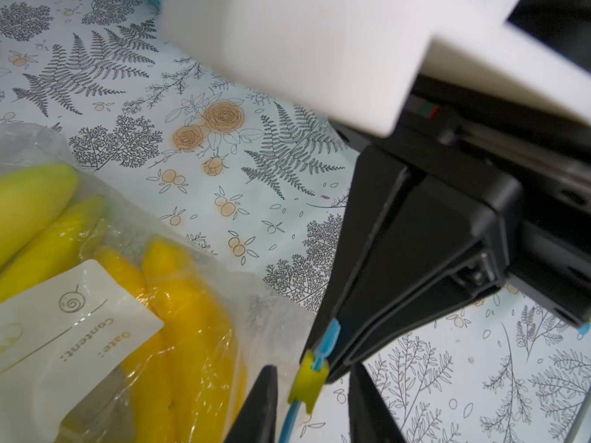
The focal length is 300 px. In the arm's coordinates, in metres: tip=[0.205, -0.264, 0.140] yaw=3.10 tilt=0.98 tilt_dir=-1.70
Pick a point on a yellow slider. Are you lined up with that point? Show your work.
Yellow slider: pixel (309, 382)
Spot straight below the gripper: (309, 377)
Offset right in the picture ≈ 0.000 m
Offset up in the picture ≈ -0.001 m
Picture right, in the arm's axes = (cos(yaw), sin(yaw)) = (cos(3.10), sin(3.10)) = (-0.999, 0.042)
Picture up, in the arm's axes = (-sin(yaw), cos(yaw)) = (-0.042, -0.999)
Move = offset right · picture right + offset up · picture up = 0.000 · (-0.999, 0.042) + (-0.001) · (-0.042, -0.999) = (0.000, 0.001) m
Goal = tip + move = (0.205, -0.264) + (0.000, 0.001) = (0.205, -0.263) m
Distance to move = √(0.000² + 0.001²) = 0.001 m
Lined up (within 0.02 m)? 0.001 < 0.02, so yes
